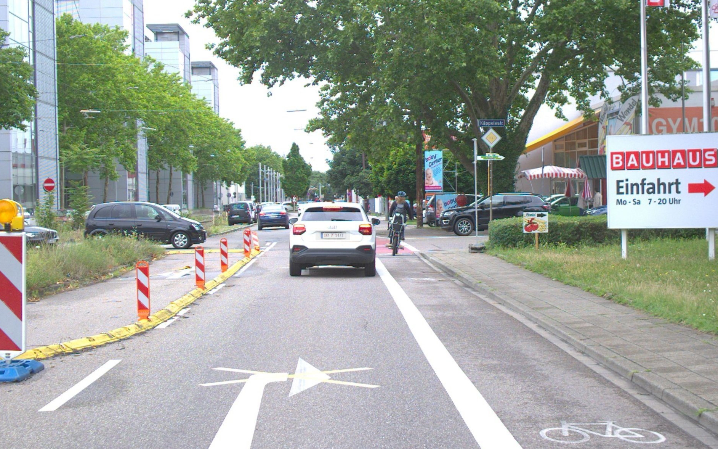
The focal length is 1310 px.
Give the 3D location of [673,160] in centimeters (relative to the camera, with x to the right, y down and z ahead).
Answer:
(668, -136, 2768)

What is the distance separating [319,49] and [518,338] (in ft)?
134

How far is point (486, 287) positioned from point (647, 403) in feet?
42.0

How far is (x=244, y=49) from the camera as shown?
5538 cm

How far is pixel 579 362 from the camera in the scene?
12.4 meters

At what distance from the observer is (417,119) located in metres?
56.1

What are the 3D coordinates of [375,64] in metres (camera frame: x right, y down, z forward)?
(0.72, -6.75, 55.52)

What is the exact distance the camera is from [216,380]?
11.1 meters

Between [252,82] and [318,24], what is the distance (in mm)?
5437

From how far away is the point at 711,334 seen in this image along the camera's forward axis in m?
13.3

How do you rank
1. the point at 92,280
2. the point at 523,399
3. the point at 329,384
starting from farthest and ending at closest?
the point at 92,280 > the point at 329,384 > the point at 523,399

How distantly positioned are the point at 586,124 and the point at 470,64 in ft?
86.1

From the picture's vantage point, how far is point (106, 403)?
9968mm

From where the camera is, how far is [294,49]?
5374 centimetres

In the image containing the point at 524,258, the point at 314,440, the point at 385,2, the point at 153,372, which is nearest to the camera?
the point at 314,440

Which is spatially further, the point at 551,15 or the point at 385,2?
the point at 551,15

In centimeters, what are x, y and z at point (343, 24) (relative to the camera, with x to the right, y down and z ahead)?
(-66, -831, 5476)

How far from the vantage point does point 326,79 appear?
59.4m

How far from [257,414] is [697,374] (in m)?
3.88

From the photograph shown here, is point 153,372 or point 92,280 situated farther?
point 92,280

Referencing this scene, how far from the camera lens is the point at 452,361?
41.1ft

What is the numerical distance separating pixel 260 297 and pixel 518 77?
3267cm

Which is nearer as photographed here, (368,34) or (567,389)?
(567,389)
